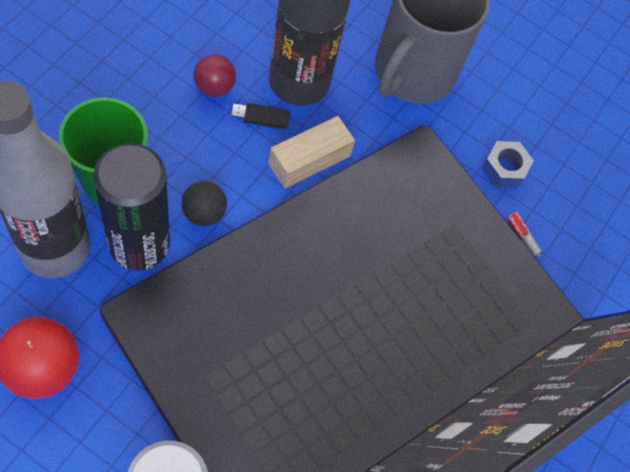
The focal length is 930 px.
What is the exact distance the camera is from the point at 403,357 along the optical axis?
2.554 ft

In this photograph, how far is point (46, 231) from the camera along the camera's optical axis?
2.297 ft

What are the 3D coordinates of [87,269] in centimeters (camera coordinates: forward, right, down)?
(79.0, -19.4, 2.9)

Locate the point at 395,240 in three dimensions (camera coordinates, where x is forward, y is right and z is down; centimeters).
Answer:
(82.2, 7.2, 0.4)

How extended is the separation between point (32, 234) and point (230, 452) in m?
0.23

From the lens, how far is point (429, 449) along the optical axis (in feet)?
2.25

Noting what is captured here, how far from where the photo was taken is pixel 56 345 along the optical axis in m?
0.70

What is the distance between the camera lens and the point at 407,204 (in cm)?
83.8

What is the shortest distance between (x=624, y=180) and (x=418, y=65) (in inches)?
9.16

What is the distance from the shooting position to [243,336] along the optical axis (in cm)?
76.9

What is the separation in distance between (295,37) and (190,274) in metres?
0.22

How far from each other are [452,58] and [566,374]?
0.32 meters

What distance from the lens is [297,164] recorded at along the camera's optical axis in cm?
82.2

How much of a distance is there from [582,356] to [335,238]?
0.778 ft

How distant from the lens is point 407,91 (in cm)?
88.4

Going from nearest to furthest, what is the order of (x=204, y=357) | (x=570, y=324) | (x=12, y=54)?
1. (x=204, y=357)
2. (x=570, y=324)
3. (x=12, y=54)

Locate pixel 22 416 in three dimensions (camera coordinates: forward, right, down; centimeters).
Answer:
(73.3, -23.2, 14.3)

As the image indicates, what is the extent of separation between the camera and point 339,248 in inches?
32.00

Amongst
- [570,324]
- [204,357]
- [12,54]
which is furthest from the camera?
[12,54]

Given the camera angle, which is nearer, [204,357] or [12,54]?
[204,357]

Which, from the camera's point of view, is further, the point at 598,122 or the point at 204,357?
the point at 598,122

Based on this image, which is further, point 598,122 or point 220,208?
point 598,122

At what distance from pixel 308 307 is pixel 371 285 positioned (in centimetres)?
5.9
